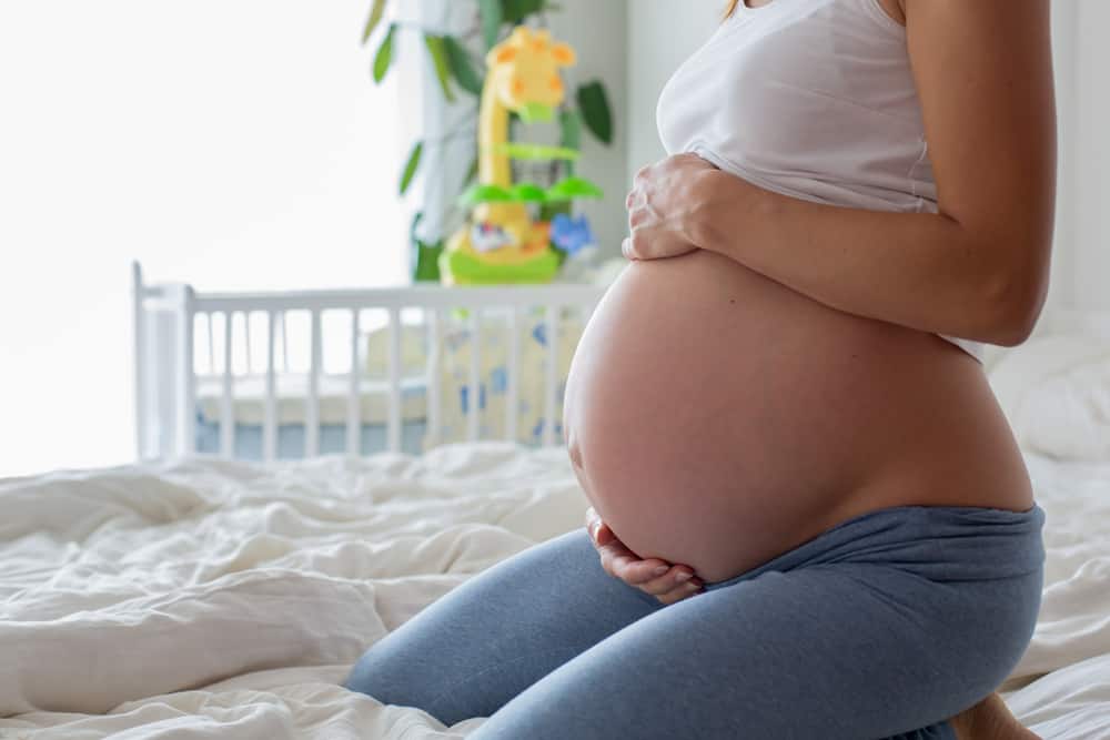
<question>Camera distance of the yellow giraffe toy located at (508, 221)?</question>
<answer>318.1 cm.</answer>
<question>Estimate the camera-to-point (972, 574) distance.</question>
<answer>93.3 cm.</answer>
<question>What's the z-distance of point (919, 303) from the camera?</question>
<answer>91.7 cm.</answer>
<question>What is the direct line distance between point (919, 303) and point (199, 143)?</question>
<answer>259.7 cm.</answer>
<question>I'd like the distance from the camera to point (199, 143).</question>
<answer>335.3 cm.</answer>
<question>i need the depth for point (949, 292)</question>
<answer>91.1 cm.</answer>
